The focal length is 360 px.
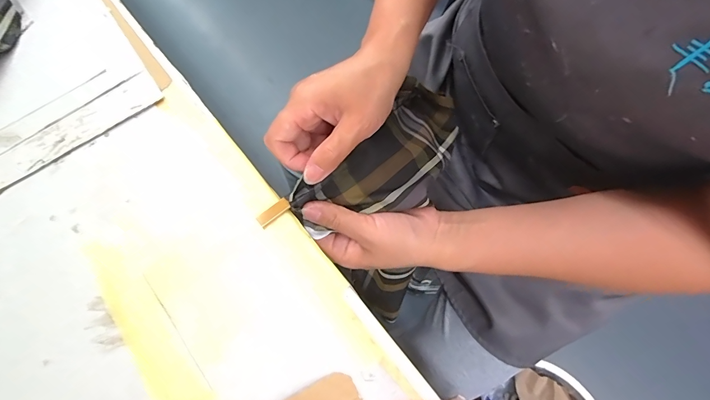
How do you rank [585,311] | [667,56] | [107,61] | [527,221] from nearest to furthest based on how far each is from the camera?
[667,56] → [527,221] → [107,61] → [585,311]

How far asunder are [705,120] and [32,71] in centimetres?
49.7

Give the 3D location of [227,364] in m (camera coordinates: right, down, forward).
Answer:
(-0.080, 0.104, 0.225)

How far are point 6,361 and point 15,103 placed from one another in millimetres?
221

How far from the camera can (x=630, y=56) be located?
0.590 feet

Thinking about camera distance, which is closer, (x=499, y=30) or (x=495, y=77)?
(x=499, y=30)

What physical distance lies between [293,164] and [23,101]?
0.852 feet

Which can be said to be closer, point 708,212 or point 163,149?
point 708,212

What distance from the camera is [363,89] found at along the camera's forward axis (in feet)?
0.839

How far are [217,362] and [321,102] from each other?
0.184 metres

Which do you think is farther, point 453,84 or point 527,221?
point 453,84

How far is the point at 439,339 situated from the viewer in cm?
45.1

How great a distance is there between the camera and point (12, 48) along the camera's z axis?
345mm

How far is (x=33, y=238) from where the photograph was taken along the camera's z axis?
26.9cm

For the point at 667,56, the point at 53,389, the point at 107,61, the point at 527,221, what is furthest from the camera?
the point at 107,61

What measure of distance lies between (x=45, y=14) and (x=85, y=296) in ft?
1.032

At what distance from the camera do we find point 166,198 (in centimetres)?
28.0

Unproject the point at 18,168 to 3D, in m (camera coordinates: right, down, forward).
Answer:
(-0.274, -0.025, 0.292)

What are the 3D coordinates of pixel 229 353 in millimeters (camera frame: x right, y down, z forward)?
(-80, 98, 228)

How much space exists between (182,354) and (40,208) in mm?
170

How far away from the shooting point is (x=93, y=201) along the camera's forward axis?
0.908 feet

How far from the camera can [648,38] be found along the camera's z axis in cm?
17.0

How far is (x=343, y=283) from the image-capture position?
244 mm
